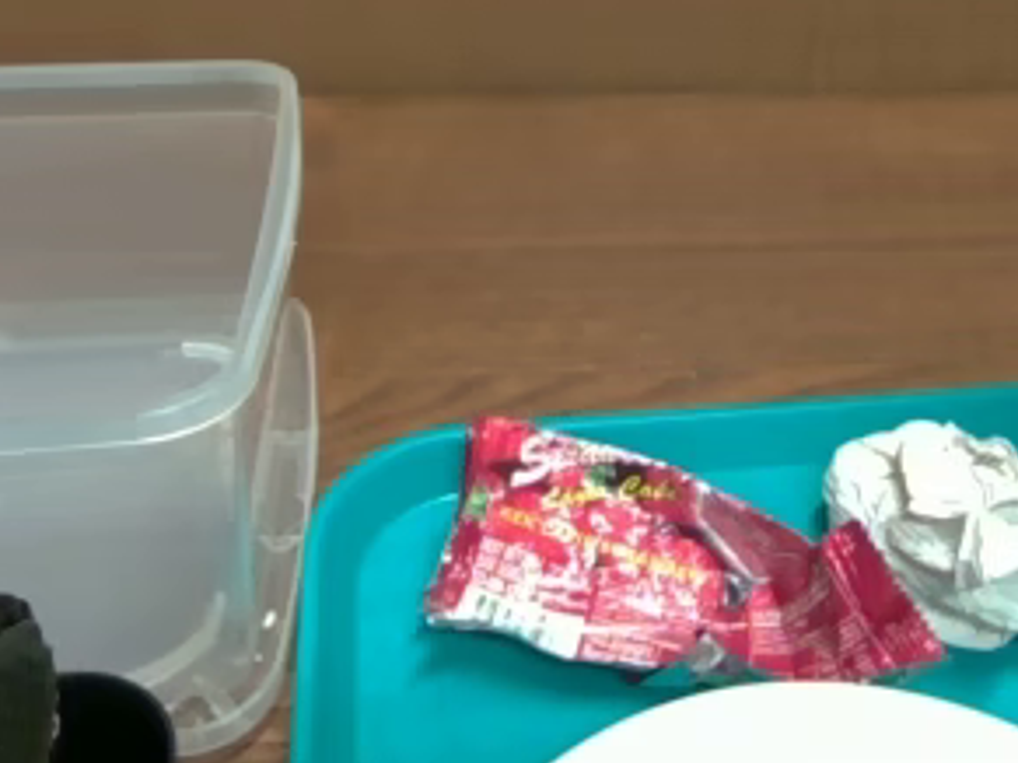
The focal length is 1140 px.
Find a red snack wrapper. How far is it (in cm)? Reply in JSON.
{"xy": [610, 565], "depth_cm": 30.5}
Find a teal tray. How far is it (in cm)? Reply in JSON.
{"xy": [439, 712], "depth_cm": 28.2}
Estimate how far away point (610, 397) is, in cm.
39.9
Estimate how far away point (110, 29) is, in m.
0.592
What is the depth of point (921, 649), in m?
0.273
